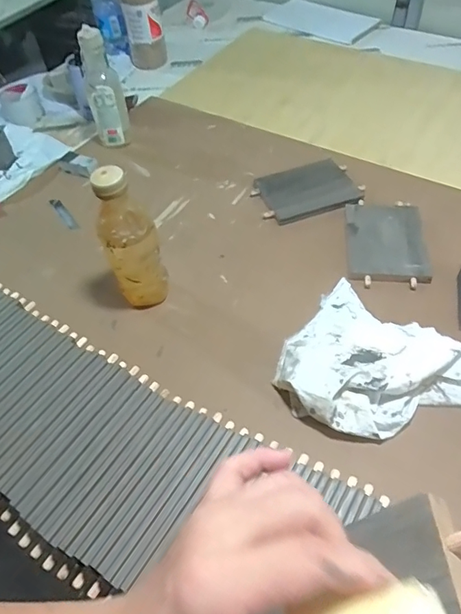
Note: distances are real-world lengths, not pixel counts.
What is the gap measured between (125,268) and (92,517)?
317 mm

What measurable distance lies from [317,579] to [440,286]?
0.583 meters

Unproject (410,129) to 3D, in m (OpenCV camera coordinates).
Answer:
(0.370, -0.365, 0.977)

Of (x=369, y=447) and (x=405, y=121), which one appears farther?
(x=405, y=121)

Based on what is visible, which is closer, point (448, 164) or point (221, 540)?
point (221, 540)

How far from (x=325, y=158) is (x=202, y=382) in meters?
0.508

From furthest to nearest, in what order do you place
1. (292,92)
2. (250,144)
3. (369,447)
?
(292,92), (250,144), (369,447)

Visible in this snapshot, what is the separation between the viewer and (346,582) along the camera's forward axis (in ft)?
0.614

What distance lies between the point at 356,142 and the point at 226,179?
0.287 metres

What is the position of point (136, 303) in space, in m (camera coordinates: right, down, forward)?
(-0.134, -0.004, 0.677)

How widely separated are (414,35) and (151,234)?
3.502ft

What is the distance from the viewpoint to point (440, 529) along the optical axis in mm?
243

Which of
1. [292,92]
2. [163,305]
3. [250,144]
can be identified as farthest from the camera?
[292,92]

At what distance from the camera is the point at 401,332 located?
1.993 feet

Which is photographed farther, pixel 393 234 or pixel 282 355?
pixel 393 234

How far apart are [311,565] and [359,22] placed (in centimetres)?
143.1

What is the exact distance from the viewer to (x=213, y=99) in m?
1.034

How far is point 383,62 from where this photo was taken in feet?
3.660

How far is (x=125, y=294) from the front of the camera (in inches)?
26.29

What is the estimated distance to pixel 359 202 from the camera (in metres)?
0.784

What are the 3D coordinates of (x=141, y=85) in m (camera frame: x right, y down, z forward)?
(-0.209, -0.522, 1.117)

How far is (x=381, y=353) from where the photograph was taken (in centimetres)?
57.4

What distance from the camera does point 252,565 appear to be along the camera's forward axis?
0.602 ft
